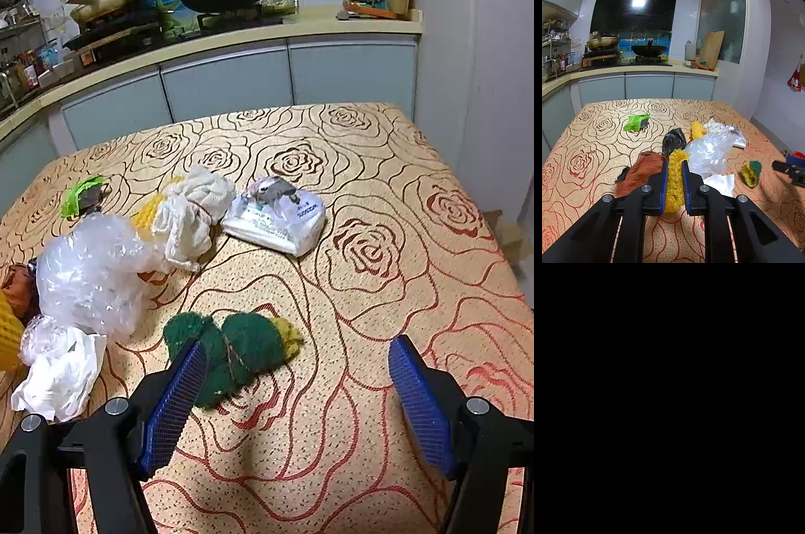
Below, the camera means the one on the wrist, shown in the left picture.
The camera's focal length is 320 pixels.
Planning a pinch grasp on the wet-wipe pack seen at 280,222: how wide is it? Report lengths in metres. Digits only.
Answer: 0.071
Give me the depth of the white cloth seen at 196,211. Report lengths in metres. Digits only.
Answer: 0.233
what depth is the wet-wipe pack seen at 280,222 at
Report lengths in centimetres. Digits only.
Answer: 22.8
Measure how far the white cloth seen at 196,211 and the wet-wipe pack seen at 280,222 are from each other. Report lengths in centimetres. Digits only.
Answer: 6.5
